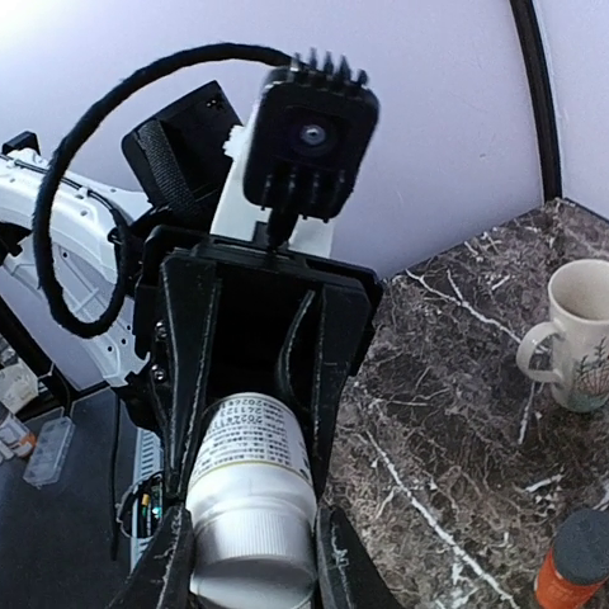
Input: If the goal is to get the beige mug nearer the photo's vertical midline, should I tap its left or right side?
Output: Right
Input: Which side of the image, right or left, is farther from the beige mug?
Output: Left
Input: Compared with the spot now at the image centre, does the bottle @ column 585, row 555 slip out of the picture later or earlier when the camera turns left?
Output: Earlier
